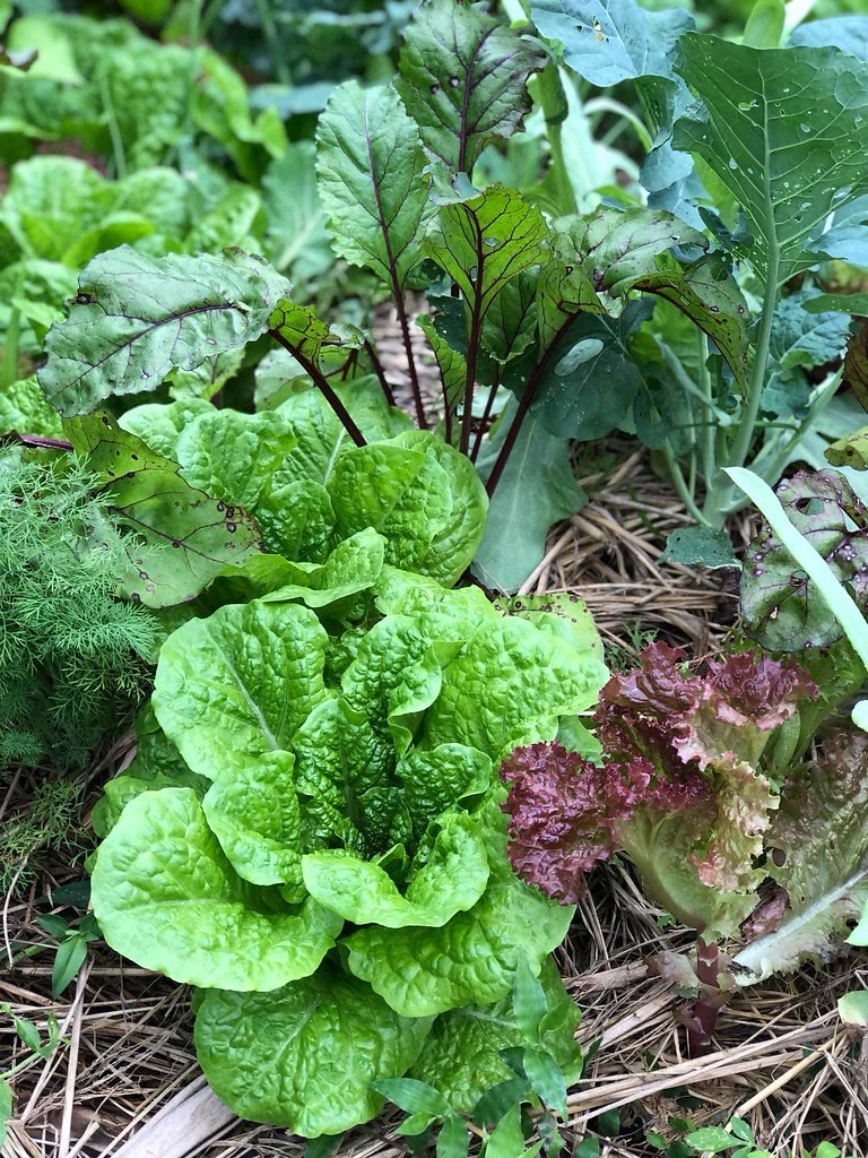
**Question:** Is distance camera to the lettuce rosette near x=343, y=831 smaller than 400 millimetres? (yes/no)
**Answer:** no

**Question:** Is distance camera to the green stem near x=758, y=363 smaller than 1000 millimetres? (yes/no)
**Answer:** yes

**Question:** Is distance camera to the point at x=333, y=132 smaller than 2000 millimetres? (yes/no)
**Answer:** yes

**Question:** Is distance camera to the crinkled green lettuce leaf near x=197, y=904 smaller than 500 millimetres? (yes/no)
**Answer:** no

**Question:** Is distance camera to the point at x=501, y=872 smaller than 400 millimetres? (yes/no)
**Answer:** no

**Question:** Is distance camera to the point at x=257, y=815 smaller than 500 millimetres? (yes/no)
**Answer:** no

